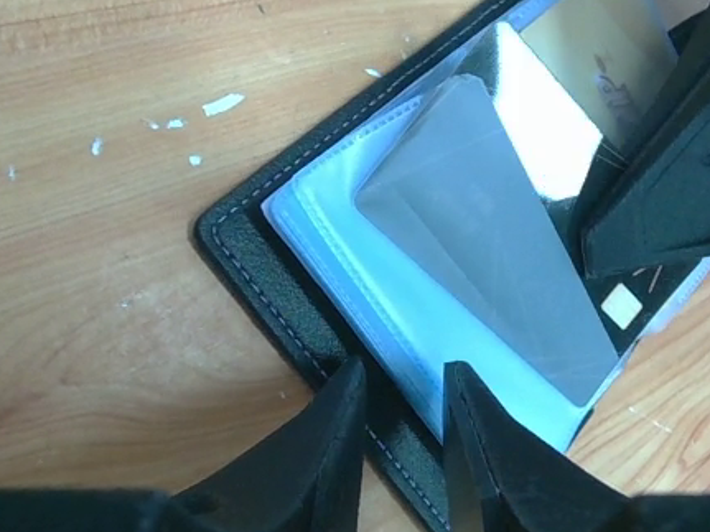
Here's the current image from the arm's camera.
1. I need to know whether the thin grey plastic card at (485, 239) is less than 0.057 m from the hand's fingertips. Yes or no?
yes
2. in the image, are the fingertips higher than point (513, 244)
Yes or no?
no
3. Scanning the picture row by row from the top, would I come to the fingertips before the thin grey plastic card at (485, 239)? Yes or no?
no
